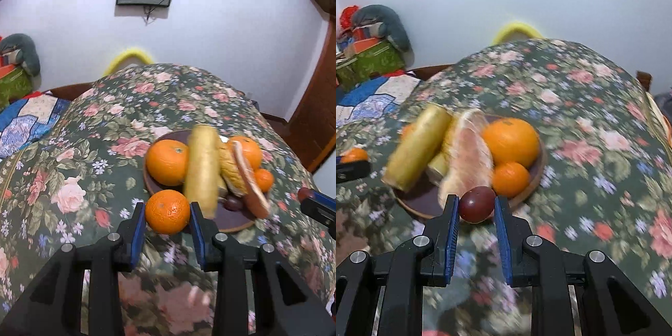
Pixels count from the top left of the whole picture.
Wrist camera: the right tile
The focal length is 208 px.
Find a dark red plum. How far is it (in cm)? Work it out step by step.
Position in the image: (477, 205)
Opposite edges: (474, 223), (479, 186)
Span in pixels = sqrt((479 - 474)**2 + (223 - 186)**2) = 37 px
True span ~ 2.2 cm
Distance from the camera = focal length * true span / span in pixels = 208 * 2.2 / 37 = 12.4 cm
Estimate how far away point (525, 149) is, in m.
0.211
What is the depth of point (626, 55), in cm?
100.3
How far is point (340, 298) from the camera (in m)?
0.048
